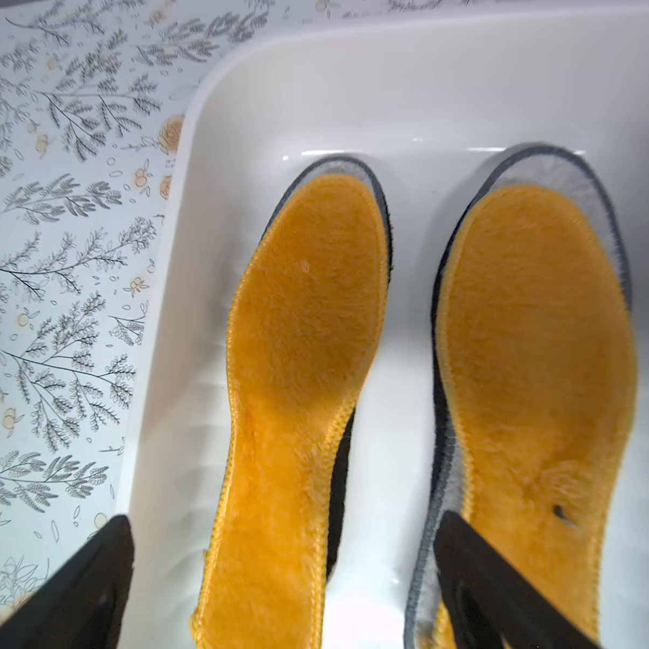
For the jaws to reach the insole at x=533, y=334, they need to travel 113 millimeters right, 12 millimeters up and 84 millimeters forward.
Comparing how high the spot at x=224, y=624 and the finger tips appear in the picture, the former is lower.
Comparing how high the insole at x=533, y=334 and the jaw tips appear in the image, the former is higher.
